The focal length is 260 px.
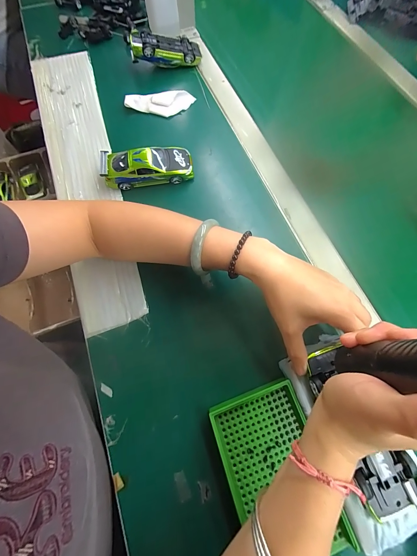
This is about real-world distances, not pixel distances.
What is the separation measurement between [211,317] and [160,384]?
93 millimetres

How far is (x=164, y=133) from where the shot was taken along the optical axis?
413 mm

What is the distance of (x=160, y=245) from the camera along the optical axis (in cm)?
28.6

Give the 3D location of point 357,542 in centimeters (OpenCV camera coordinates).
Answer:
(13.0, 22.2, 26.2)

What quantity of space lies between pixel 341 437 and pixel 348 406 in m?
0.03

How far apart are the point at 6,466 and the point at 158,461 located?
0.15m

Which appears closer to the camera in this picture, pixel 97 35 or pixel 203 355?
pixel 203 355

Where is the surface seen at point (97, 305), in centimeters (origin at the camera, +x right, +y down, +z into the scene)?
(-13.8, 2.9, 33.6)

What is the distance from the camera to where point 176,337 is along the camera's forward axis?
33.2 cm

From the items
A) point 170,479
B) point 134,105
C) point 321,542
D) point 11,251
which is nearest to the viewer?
point 321,542

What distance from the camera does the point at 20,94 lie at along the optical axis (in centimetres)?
80.3

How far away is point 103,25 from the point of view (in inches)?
17.89

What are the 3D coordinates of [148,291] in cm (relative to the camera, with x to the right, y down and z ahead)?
(-7.6, 1.1, 33.7)

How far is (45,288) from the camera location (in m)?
0.58

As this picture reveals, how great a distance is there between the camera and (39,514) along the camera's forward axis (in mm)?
197

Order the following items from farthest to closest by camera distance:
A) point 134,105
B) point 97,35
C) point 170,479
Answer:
1. point 97,35
2. point 134,105
3. point 170,479

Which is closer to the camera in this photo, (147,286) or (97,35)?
(147,286)

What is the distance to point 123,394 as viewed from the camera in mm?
314

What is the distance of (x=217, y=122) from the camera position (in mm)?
406

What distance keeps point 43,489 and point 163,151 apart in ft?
1.21

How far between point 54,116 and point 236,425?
53.0 centimetres

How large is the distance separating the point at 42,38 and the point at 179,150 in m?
0.45

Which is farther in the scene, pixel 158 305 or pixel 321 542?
pixel 158 305
